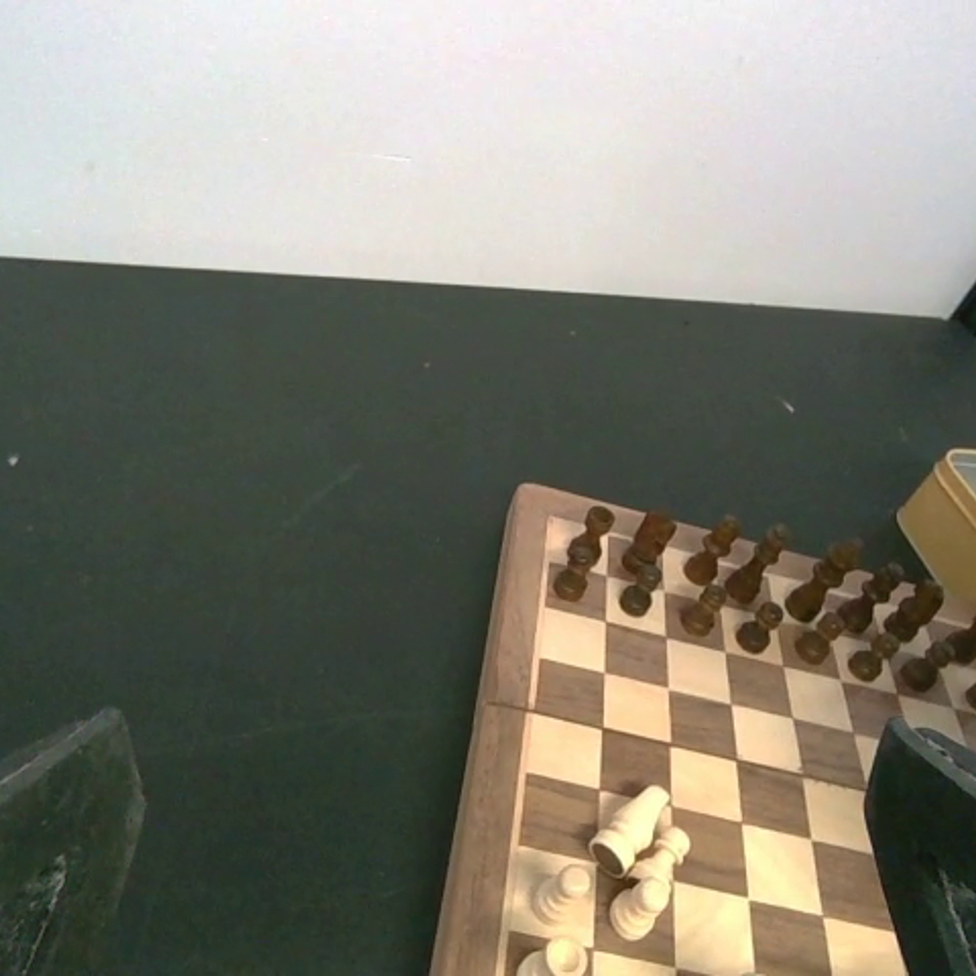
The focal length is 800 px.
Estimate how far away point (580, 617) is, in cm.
38.3
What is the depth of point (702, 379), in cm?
61.4
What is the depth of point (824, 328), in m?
0.731
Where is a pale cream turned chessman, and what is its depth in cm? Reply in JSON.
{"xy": [631, 832], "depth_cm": 29.6}
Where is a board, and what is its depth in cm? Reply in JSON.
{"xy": [604, 702], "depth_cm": 35.0}
